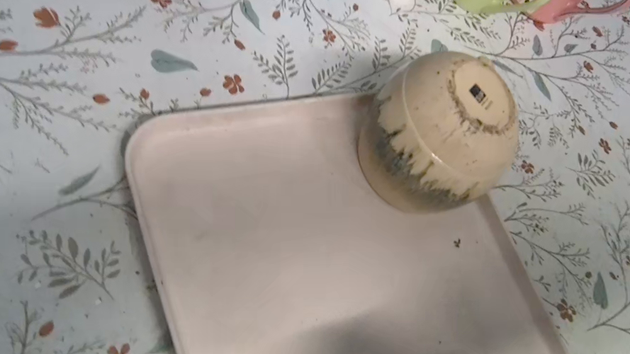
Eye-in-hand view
[request] Suppose the image is cut down the middle and the two halves trade places. Would the beige speckled mug then sit in the left-hand half?
[reply] yes
[request] The beige speckled mug sits toward which compass direction, east or west, if this photo was taken with the camera level and looking south?
[reply] west
